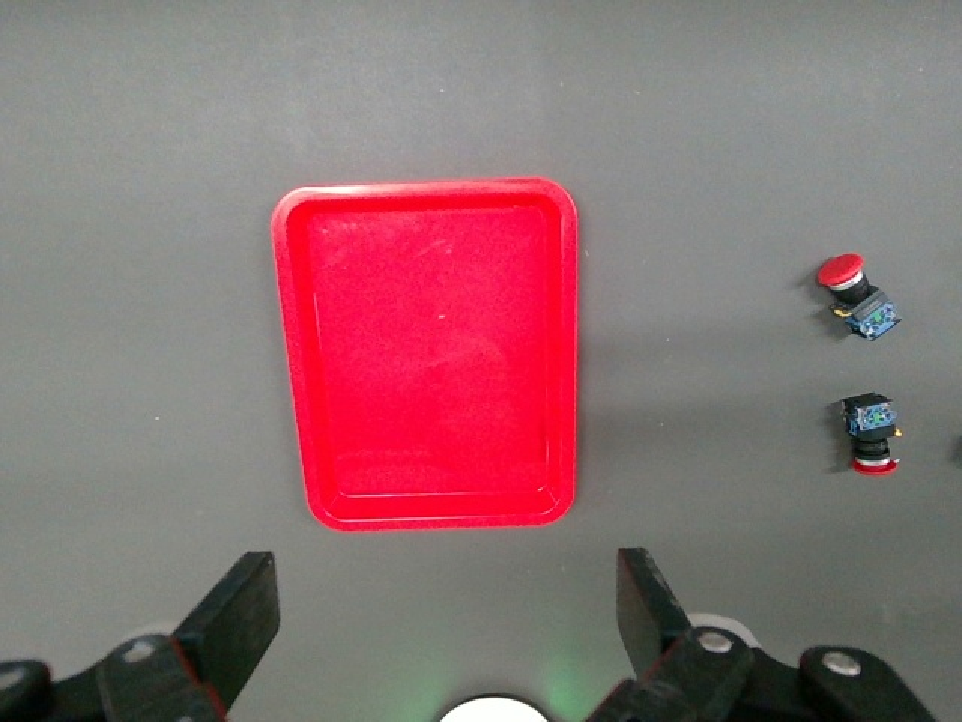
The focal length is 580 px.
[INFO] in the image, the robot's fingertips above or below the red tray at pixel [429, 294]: below
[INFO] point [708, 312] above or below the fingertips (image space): above
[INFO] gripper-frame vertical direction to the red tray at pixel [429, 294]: up
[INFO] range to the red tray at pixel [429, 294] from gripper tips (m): 0.403
